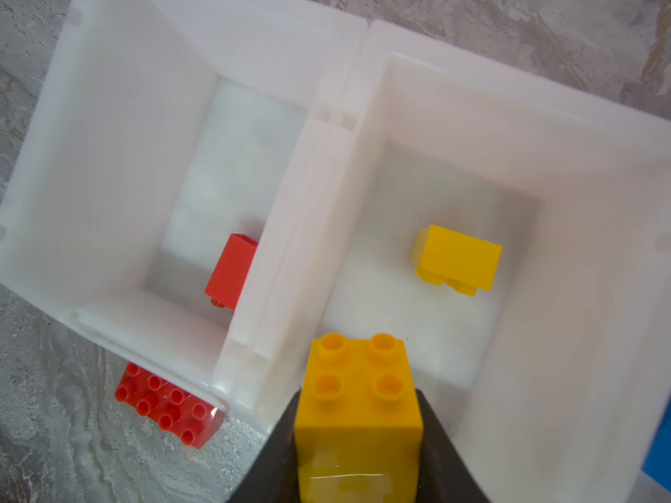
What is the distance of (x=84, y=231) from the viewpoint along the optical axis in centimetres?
15.4

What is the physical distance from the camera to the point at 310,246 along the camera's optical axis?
0.103 m

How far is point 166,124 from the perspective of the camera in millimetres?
172

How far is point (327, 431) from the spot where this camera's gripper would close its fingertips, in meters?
0.027

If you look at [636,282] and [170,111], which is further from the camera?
[170,111]

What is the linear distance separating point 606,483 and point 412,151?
0.159 m

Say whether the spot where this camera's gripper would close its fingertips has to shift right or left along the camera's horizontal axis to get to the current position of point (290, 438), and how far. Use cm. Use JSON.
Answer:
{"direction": "left", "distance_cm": 1.8}

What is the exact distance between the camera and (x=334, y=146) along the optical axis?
0.332ft

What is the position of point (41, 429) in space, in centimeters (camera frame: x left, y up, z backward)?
(20.8, -11.8, -22.3)

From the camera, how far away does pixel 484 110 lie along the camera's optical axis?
0.101m

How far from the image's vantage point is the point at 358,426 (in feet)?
0.228

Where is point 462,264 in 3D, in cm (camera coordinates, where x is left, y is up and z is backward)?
(-5.6, -0.5, -12.0)

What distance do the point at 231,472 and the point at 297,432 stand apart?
0.545 feet

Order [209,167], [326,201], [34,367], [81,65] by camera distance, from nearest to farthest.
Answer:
[326,201] < [81,65] < [209,167] < [34,367]

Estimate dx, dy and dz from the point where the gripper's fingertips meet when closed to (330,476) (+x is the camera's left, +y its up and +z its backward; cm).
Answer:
(0.8, -0.5, 2.1)

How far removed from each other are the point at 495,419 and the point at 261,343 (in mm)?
112

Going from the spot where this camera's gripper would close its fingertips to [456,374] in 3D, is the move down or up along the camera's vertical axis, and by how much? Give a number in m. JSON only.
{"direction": "down", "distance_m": 0.021}

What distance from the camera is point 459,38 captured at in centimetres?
16.7

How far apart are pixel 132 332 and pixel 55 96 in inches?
4.18

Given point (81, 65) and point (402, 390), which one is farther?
point (81, 65)

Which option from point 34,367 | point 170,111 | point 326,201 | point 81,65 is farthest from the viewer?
point 34,367

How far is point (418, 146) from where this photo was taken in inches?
6.46

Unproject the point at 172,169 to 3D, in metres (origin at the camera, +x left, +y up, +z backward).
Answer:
(0.103, 0.049, -0.189)

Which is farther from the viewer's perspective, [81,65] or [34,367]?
[34,367]

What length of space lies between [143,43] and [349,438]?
0.182 m

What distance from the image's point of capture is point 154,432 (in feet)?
0.677

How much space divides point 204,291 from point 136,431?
10.4 cm
